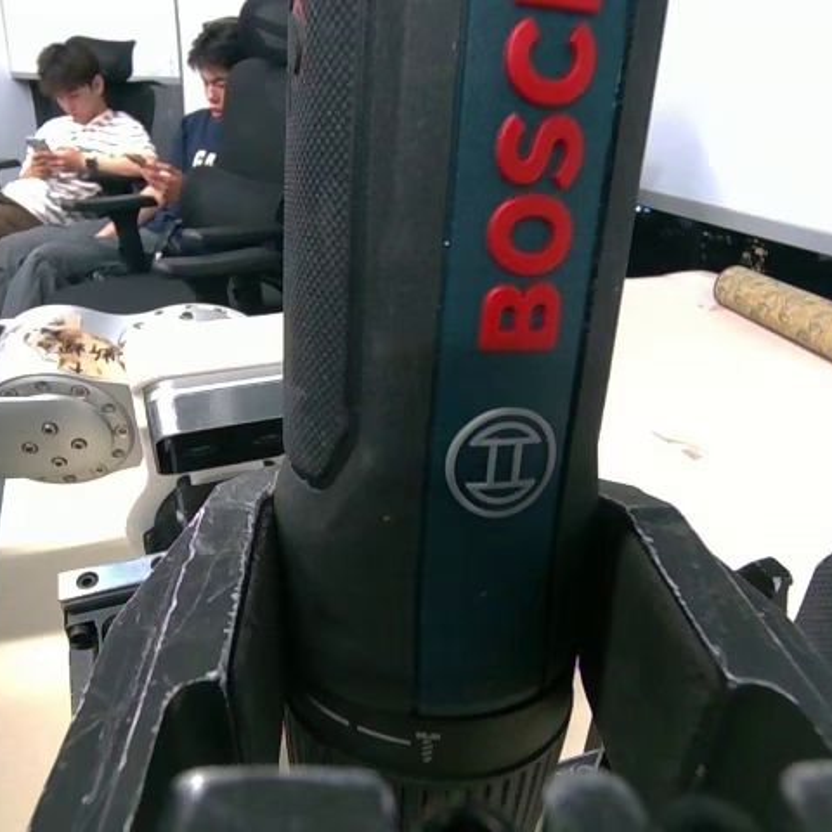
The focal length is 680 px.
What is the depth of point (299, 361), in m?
0.07
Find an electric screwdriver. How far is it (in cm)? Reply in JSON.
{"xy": [455, 285], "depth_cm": 6.0}
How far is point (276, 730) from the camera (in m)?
0.07
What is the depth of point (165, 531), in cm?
20.6
